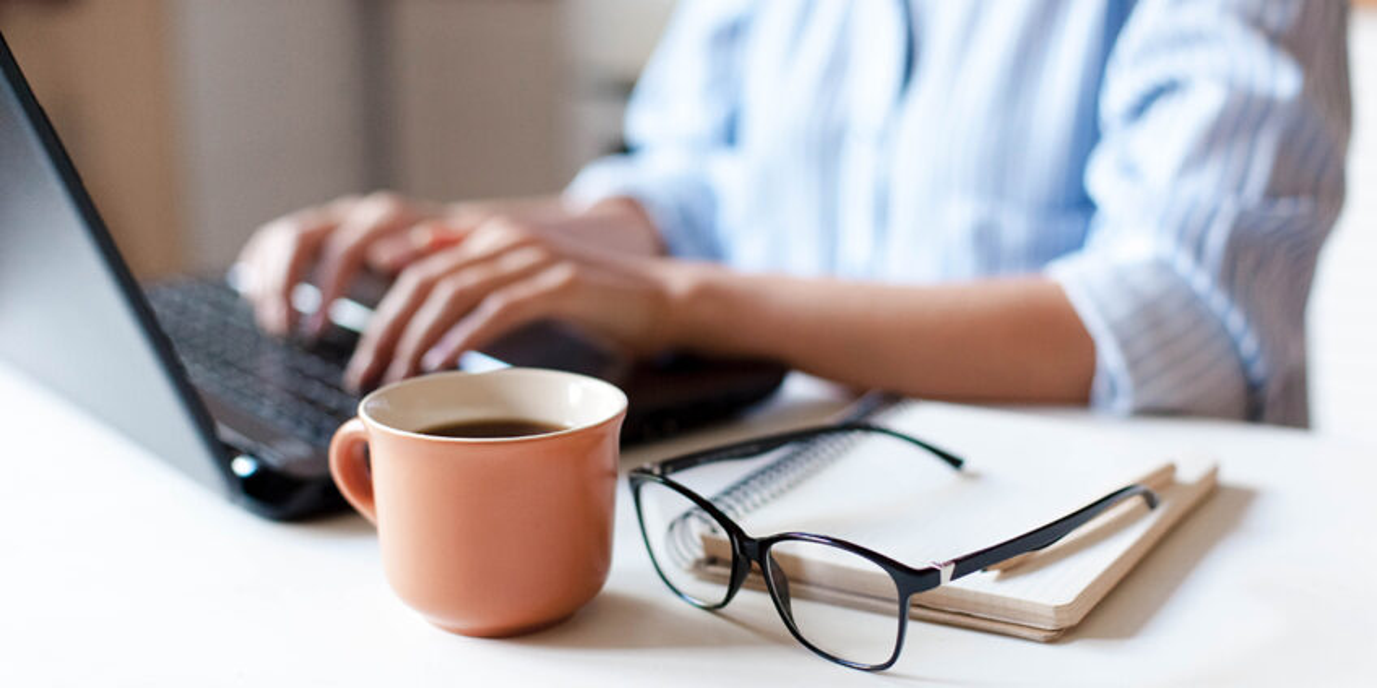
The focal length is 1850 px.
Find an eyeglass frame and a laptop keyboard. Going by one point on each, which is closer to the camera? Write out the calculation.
Eyeglass frame: at (885, 563), depth ≈ 57.8 cm
Laptop keyboard: at (254, 361), depth ≈ 87.2 cm
Depths: 57.8 < 87.2
Answer: eyeglass frame
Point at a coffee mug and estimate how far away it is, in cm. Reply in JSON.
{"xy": [486, 495], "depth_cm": 57.6}
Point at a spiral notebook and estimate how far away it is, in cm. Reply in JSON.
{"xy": [968, 513], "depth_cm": 66.1}
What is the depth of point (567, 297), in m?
0.84
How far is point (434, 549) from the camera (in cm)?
58.3
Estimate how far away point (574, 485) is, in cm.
58.8
